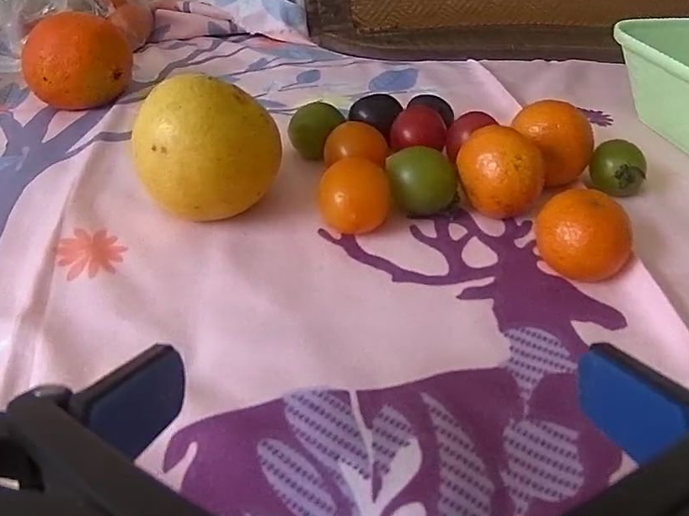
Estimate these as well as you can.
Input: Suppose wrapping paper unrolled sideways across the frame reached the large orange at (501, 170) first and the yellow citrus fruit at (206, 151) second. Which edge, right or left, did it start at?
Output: right
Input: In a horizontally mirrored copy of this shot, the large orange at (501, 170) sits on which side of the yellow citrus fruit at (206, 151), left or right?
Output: left
